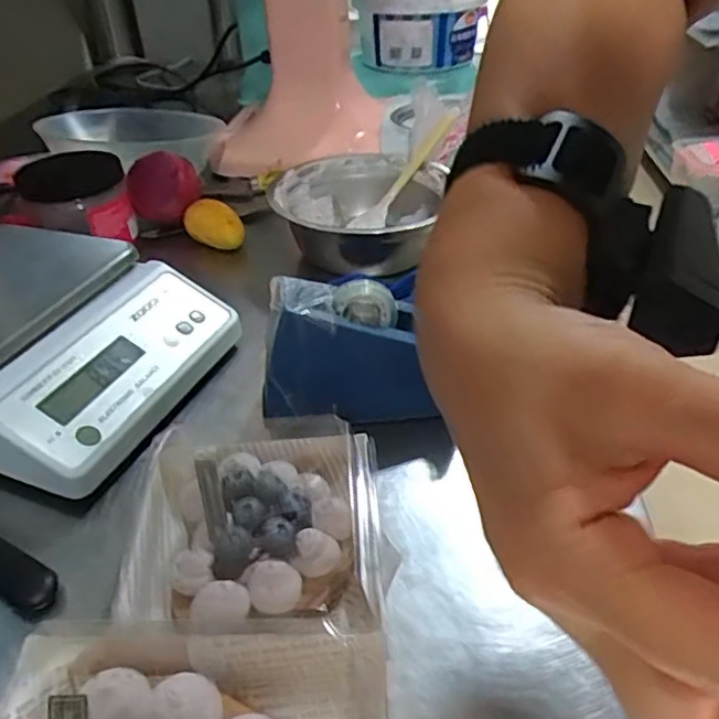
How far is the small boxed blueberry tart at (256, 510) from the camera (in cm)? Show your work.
Edges: (124, 559), (400, 559)
Real span ≈ 14.5 cm
Apparent span = 400 - 124 = 276 px
Focal length ≈ 640 px
Distance = focal length · real span / apparent span = 640 · 14.5 / 276 = 33.6 cm
